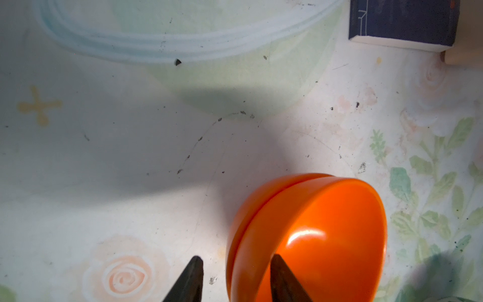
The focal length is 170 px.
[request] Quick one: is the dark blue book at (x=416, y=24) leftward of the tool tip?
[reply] no
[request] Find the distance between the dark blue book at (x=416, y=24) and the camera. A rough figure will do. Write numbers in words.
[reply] one hundred seventy-one millimetres
